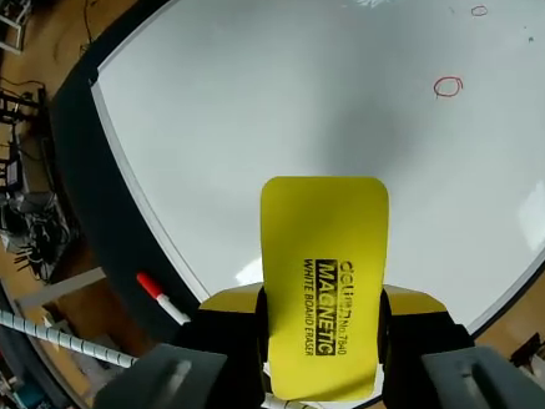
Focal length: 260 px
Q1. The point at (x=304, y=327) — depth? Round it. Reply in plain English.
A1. About 4 in.

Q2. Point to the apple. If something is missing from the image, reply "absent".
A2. absent

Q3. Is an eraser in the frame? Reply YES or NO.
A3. YES

